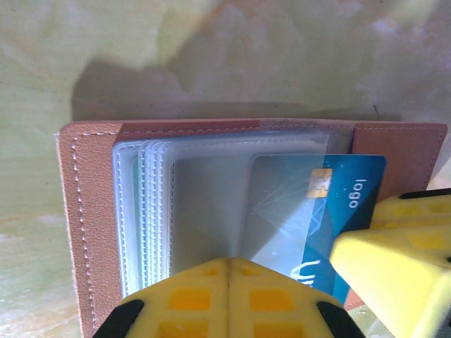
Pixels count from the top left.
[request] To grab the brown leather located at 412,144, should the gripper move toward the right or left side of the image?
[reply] Right.
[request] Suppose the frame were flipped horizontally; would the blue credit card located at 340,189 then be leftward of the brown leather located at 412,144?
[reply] No.
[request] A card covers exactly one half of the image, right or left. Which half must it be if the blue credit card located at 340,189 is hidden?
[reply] Right.
